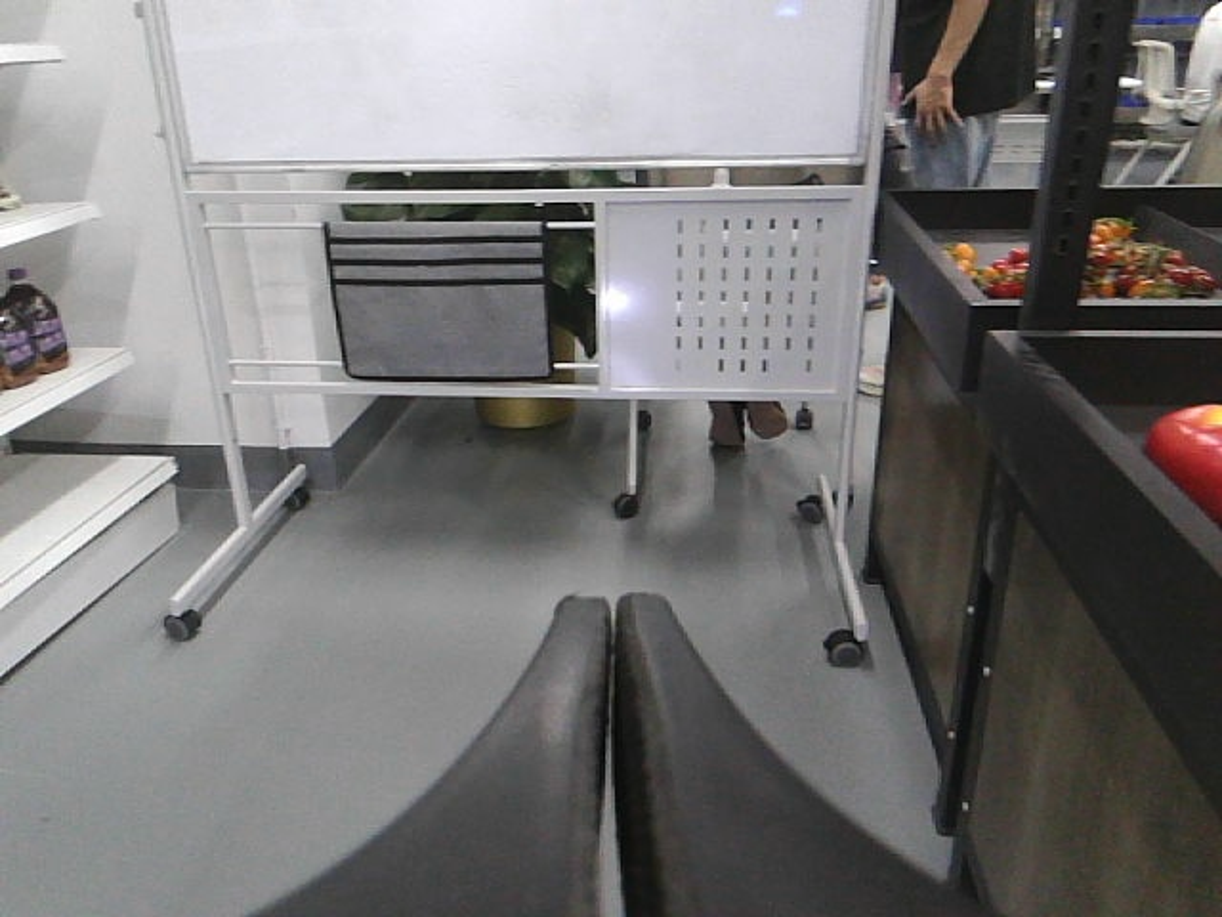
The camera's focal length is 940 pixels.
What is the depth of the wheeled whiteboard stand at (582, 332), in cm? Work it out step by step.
True span ≈ 121.5 cm
Endpoints: (203, 332), (860, 332)
Span in pixels = 860 - 203 = 657 px
Depth = focal length * true span / span in pixels = 940 * 121.5 / 657 = 173.8 cm
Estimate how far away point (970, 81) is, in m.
2.70
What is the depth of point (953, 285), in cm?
109.3
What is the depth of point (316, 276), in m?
2.16
